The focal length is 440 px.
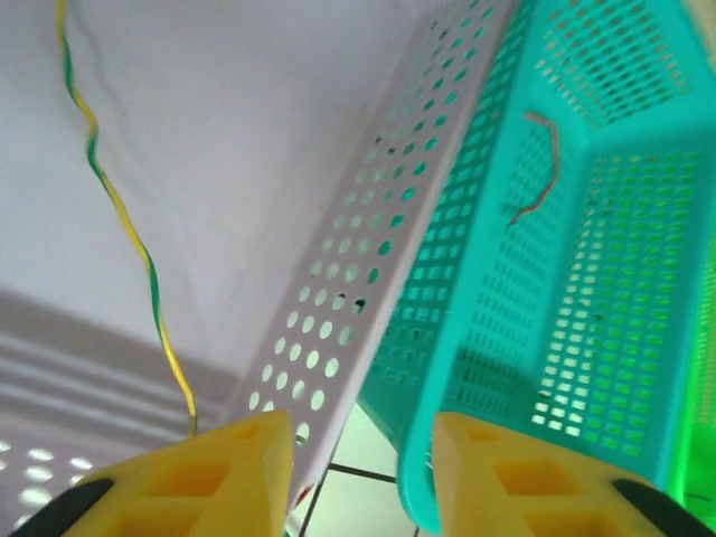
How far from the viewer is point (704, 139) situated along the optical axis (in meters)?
0.360

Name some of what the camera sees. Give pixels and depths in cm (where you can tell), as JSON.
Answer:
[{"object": "lavender basket", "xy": [369, 257], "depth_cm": 20.9}, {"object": "yellow-green cable", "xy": [121, 213]}]

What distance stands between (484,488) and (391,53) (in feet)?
0.916

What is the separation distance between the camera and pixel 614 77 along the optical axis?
13.79 inches

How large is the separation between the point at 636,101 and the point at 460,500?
1.352ft

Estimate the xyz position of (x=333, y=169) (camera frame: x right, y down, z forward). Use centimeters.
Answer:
(-1.3, -6.0, 26.3)

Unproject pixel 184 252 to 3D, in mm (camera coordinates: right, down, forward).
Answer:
(-84, -9, 217)

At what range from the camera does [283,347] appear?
0.749ft

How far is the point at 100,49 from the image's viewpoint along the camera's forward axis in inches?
7.53

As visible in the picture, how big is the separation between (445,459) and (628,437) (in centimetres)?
31.6

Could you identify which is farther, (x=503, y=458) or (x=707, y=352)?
(x=707, y=352)

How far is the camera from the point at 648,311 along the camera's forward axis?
34.4cm

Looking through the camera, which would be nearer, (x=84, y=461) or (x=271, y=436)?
(x=271, y=436)

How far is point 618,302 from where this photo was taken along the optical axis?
36.0cm

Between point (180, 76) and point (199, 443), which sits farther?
point (180, 76)

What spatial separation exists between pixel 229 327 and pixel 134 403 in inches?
2.21

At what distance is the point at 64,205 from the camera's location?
187mm

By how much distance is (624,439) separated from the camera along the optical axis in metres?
0.325
